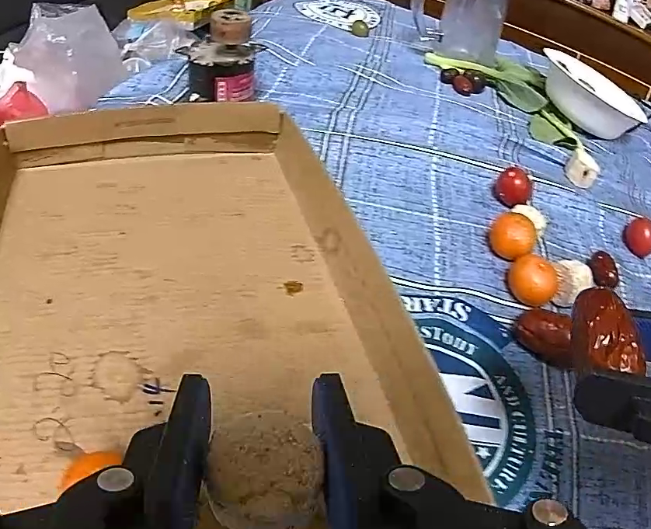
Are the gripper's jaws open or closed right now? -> Open, with a gap between them.
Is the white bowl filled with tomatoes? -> No, it isn't.
what is distance of the cardboard tray at column 158, row 252 to the camera
Use millimetres. A rough figure will do. Number only. -> 254
The cardboard tray at column 158, row 252 to the spot at column 613, row 75, how far? Use millimetres. A rough figure will do. Number only. -> 1085
The spot at column 613, row 75 or the spot at column 301, row 61, farther from camera? -> spot at column 613, row 75
Say the depth of the spot at column 517, row 170. Use millimetres. A rough figure will do. Number only. -> 341
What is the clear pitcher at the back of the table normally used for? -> It's used for holding and pouring drinks.
